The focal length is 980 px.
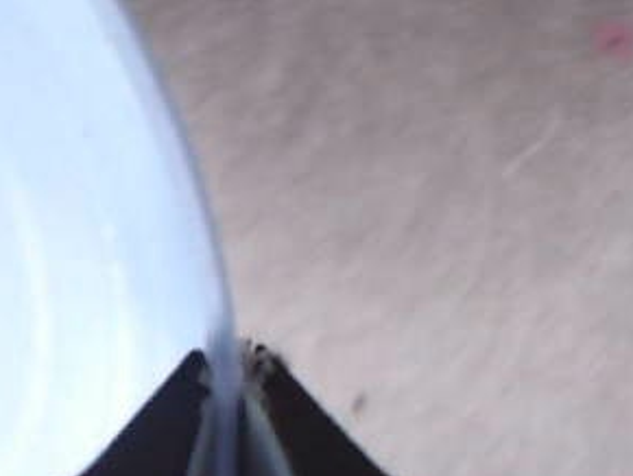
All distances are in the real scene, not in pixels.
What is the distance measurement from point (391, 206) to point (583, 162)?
0.187 feet

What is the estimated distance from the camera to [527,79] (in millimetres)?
288

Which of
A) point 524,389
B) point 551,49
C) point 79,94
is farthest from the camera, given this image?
point 524,389

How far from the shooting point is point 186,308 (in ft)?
0.525

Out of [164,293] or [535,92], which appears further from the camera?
[535,92]

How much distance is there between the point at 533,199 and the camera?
0.294m

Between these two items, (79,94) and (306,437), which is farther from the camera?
(79,94)

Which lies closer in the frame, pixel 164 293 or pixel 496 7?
pixel 164 293

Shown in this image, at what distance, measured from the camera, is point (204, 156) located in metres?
0.318

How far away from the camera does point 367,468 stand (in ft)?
0.331

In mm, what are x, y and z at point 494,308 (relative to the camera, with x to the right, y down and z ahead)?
(53, 21, 303)

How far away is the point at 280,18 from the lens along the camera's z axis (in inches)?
11.91

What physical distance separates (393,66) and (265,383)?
0.193 meters

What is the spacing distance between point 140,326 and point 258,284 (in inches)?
6.30

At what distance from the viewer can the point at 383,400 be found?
1.043ft

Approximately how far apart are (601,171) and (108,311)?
173 millimetres

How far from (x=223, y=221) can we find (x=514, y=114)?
0.320 feet

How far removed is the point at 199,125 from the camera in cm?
31.6

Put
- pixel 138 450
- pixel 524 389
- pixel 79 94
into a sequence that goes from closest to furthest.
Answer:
pixel 138 450 → pixel 79 94 → pixel 524 389

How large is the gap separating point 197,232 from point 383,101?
0.143 meters

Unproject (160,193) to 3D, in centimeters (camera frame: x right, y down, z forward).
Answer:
(-2.5, -0.7, 15.7)

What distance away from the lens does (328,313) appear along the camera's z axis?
317 millimetres

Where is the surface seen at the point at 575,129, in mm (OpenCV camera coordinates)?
(74, -31, 287)
